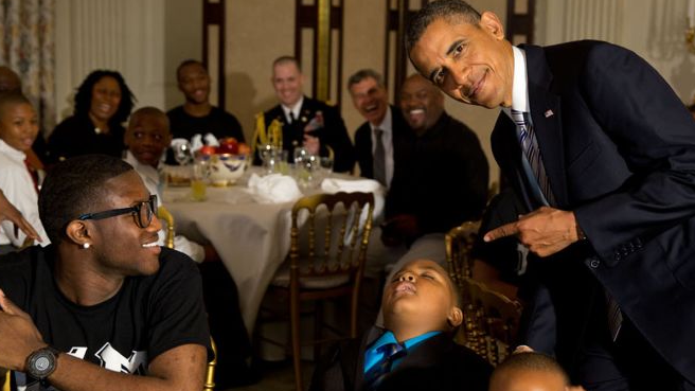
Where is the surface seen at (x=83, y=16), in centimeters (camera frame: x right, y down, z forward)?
(-203, -138, 843)

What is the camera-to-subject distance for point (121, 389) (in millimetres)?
2166

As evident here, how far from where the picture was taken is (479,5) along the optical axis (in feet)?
24.8

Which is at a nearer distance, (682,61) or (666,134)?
(666,134)

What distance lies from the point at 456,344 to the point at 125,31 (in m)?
6.62

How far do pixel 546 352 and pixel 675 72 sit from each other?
16.8ft

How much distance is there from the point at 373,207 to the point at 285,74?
1.78 metres

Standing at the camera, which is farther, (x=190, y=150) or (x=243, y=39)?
(x=243, y=39)

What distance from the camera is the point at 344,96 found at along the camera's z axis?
776 cm

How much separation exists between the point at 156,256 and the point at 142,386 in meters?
0.29

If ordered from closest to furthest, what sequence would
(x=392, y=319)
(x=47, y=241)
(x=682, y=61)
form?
1. (x=392, y=319)
2. (x=47, y=241)
3. (x=682, y=61)

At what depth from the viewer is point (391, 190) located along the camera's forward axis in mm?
5234

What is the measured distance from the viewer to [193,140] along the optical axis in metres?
5.63

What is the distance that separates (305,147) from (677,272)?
12.7 ft

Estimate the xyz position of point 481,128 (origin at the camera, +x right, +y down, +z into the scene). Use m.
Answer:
(0.94, -0.47, 7.49)

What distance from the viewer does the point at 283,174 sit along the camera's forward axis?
555 centimetres

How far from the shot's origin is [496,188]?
622 cm

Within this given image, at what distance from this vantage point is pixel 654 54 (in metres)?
7.08

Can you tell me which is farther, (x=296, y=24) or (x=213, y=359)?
(x=296, y=24)

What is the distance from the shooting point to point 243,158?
538cm

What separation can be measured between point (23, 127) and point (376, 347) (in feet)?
8.44

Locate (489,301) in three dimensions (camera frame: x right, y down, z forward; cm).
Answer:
(36, 27, 271)

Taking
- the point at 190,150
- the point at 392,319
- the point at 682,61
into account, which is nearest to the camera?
the point at 392,319
